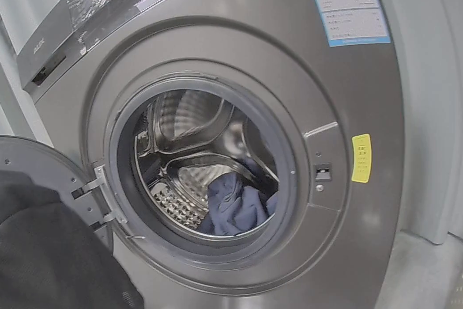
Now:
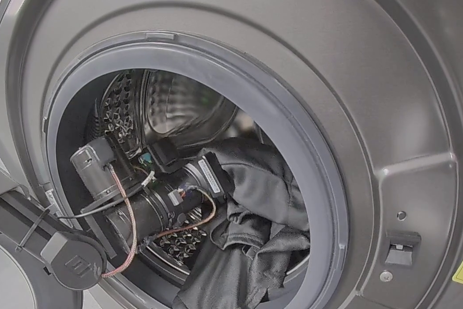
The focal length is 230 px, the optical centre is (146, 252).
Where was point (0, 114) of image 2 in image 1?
[69, 105]
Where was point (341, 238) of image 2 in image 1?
[292, 168]
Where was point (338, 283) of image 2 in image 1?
[296, 196]
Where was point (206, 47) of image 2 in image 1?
[229, 84]
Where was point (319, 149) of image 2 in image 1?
[276, 127]
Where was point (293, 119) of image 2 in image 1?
[265, 115]
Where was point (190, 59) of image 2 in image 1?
[221, 88]
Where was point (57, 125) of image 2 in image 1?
[127, 116]
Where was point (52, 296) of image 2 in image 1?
hidden
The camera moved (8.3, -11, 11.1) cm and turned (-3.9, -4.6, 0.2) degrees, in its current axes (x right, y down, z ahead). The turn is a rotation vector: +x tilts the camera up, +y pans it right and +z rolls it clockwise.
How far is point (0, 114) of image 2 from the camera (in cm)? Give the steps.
Match in image 1: (69, 105)
Lens distortion: too large to triangulate
Depth ≈ 25.0 cm
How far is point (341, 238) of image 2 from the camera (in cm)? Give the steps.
Match in image 1: (292, 168)
Lens distortion: too large to triangulate
Depth ≈ 10.7 cm
